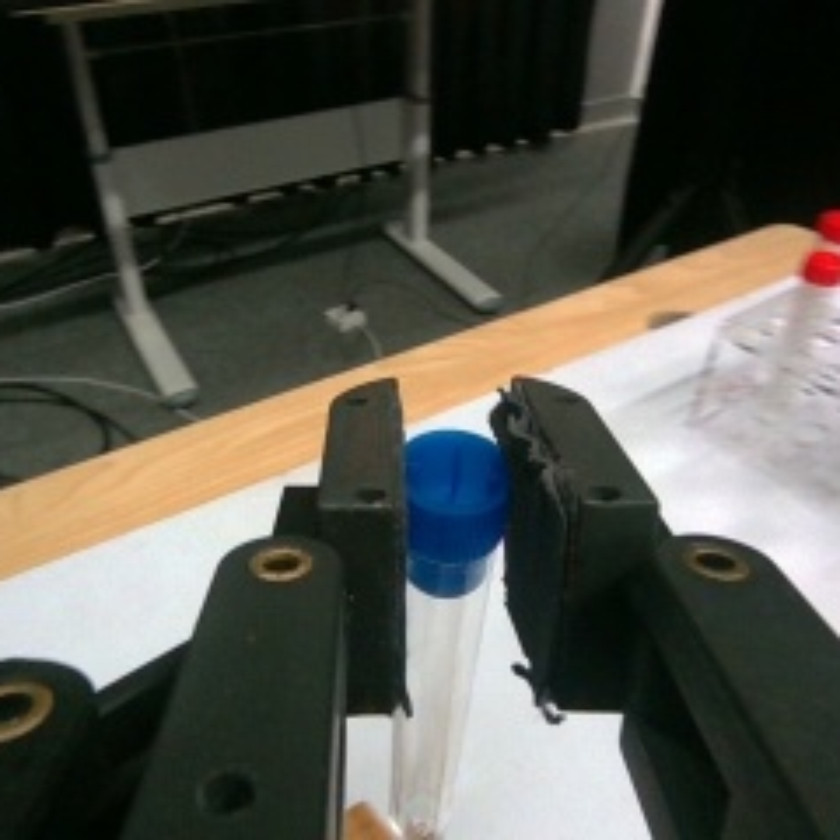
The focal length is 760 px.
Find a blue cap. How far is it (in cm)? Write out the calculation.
Pixel: (456, 463)
Opposite edges: (456, 432), (456, 596)
Apparent span = 596 - 432 = 164 px
Real span: about 2.1 cm
Depth = focal length * real span / apparent span = 760 * 2.1 / 164 = 9.7 cm
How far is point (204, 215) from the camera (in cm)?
222.5
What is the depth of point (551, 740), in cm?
31.6
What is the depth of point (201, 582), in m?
0.383
